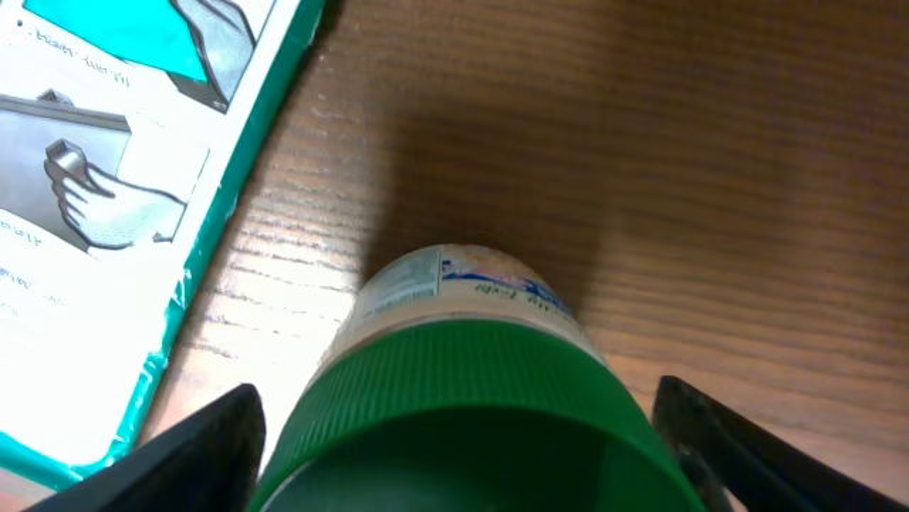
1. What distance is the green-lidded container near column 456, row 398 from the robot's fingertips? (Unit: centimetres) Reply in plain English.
Straight-line range from the fingertips to the green-lidded container near column 456, row 398: 4.3 cm.
